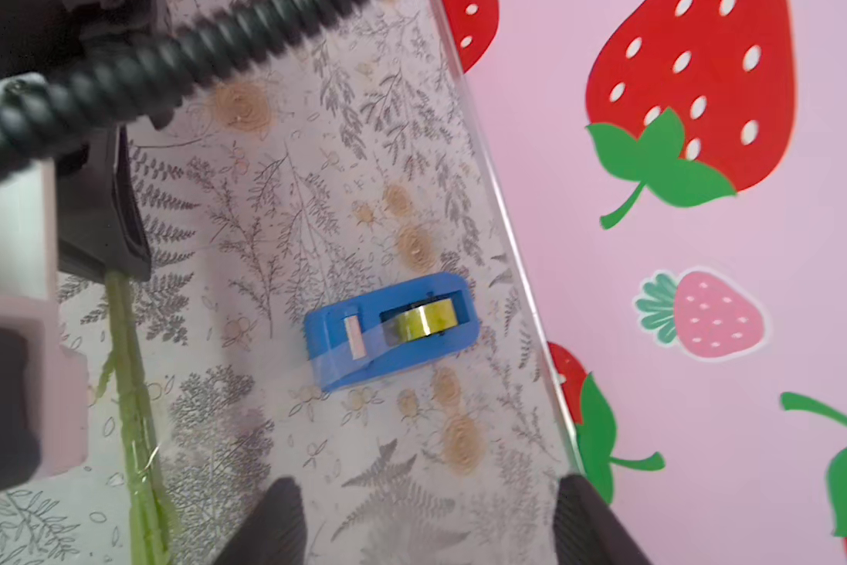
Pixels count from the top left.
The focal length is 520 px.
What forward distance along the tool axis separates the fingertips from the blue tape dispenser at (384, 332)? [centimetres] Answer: 21.9 cm
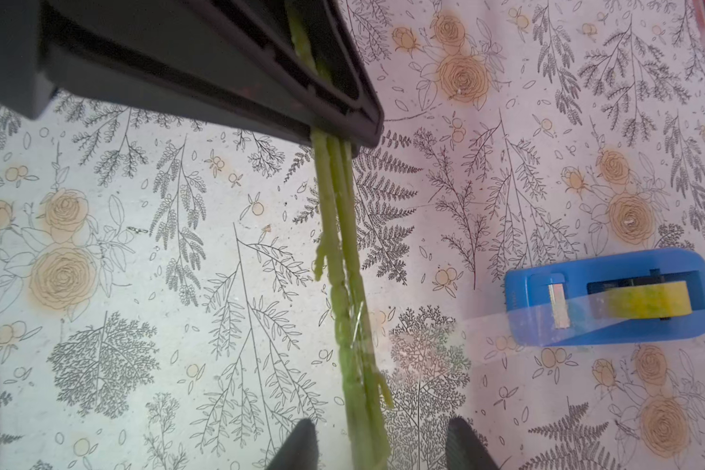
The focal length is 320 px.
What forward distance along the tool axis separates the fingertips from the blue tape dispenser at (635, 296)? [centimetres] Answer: 10.2 cm
